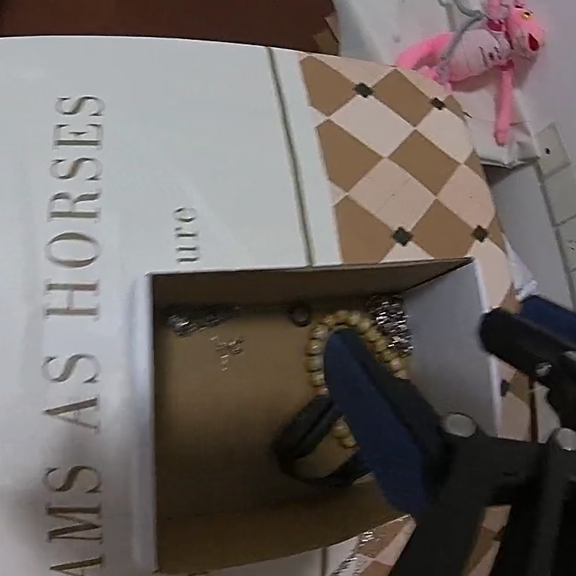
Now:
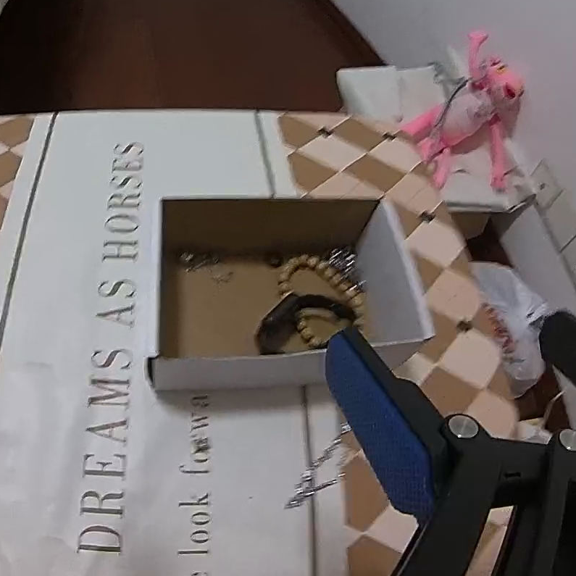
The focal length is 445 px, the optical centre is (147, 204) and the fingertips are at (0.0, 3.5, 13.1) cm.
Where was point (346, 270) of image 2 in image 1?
[395, 330]
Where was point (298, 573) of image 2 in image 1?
out of view
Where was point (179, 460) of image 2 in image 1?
out of view
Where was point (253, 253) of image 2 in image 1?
[271, 306]
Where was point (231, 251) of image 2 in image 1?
[241, 306]
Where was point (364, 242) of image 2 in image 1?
[425, 296]
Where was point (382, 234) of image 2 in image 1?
[459, 300]
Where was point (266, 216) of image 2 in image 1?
[298, 282]
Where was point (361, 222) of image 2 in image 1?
[427, 276]
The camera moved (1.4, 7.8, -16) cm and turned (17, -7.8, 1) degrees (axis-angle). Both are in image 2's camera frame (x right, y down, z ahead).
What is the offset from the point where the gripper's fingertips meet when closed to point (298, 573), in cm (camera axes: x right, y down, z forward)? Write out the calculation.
Same point in image 1: out of view, so can't triangulate
Depth ≈ 19.6 cm
Right of the camera ≈ 9.5 cm
Down from the camera ≈ 23.3 cm
From the fingertips = (right, down, depth) − fingertips = (9.5, 23.3, 19.6) − (0.0, 3.5, 13.1) = (9.5, 19.8, 6.5) cm
Between the fingers? no
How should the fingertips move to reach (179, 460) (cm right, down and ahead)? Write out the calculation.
Same point in image 1: out of view, so can't triangulate
Depth ≈ 25.6 cm
Right of the camera ≈ 2.1 cm
Down from the camera ≈ 16.7 cm
From the fingertips = (right, down, depth) − fingertips = (2.1, 16.7, 25.6) − (0.0, 3.5, 13.1) = (2.1, 13.2, 12.5) cm
Between the fingers? no
